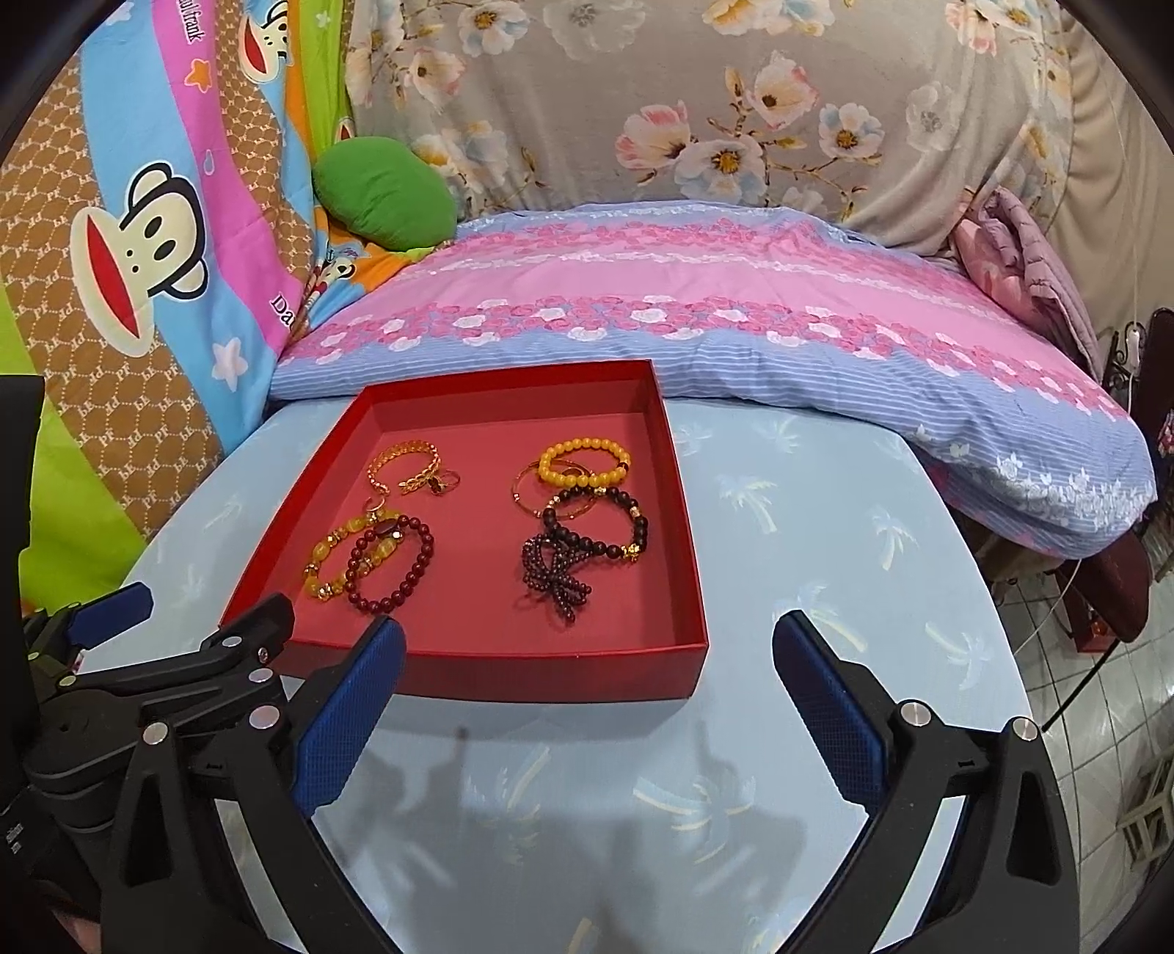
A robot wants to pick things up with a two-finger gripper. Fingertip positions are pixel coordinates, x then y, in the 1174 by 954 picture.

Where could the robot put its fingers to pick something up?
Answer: [[584, 471], [588, 519]]

